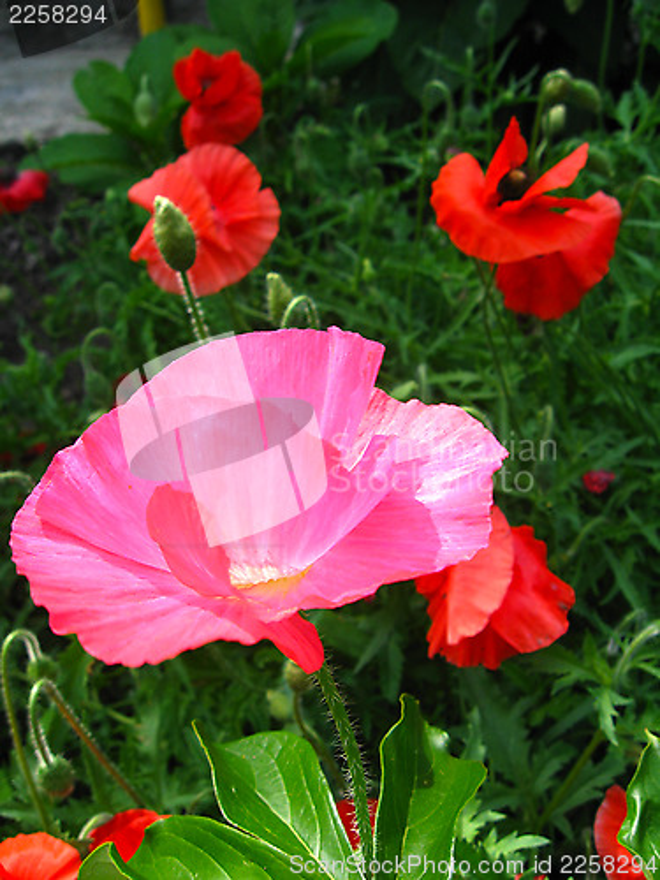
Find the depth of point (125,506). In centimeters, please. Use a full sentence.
Measured from the camera, point (125,506) is 26.0 cm away.
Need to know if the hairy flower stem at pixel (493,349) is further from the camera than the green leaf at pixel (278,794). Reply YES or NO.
YES
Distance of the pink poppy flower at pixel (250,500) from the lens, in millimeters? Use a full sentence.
The distance from the camera to the pink poppy flower at pixel (250,500) is 271 mm.
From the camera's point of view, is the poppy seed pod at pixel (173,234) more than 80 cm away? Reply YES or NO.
NO
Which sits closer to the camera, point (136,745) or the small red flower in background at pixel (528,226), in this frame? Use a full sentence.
Of point (136,745) and the small red flower in background at pixel (528,226), the one in front from the camera's view is the small red flower in background at pixel (528,226).
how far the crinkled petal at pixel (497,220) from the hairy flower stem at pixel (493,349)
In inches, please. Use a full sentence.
The distance from the crinkled petal at pixel (497,220) to the hairy flower stem at pixel (493,349) is 2.4 in.
